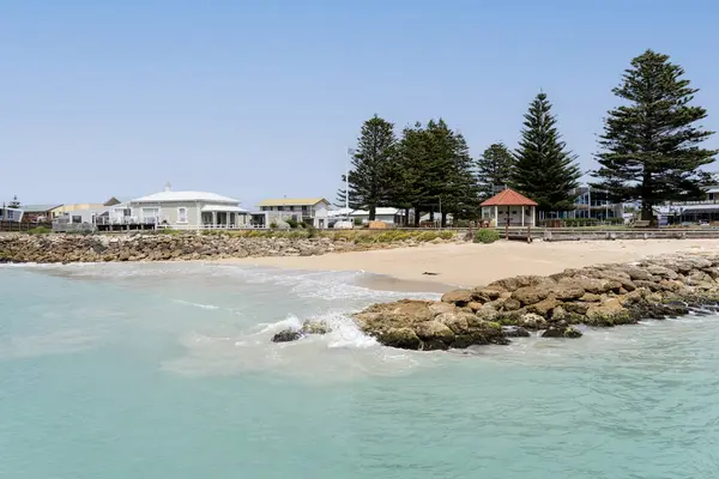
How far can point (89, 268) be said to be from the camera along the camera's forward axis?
31656 mm

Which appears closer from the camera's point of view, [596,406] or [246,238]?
[596,406]

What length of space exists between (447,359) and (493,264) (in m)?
13.8

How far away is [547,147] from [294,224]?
23.5 m

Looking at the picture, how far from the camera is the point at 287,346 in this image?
10.8 meters

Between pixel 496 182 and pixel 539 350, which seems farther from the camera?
pixel 496 182

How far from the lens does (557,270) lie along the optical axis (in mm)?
20797

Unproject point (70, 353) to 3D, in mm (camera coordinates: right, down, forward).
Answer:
(-5845, 2311, 11078)

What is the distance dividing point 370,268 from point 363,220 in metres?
37.0

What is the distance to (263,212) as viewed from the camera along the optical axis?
57.0m

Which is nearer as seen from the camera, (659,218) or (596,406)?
(596,406)

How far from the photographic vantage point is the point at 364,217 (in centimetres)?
6944

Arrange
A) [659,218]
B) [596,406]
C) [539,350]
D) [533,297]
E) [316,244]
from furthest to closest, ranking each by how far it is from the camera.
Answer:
[659,218]
[316,244]
[533,297]
[539,350]
[596,406]

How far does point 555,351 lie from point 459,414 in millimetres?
3817

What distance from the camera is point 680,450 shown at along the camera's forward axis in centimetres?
629

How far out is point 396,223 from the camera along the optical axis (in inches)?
2717

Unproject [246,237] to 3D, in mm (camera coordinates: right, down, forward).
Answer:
(-8774, -139, 42500)

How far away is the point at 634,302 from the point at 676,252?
11.4 metres

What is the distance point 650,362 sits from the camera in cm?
970

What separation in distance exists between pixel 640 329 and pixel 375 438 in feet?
27.3

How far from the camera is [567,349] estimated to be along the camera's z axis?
10.5m

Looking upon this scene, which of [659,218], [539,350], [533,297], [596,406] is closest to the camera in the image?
[596,406]

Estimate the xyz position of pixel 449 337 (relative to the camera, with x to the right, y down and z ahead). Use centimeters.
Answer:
(179, 193, 1084)
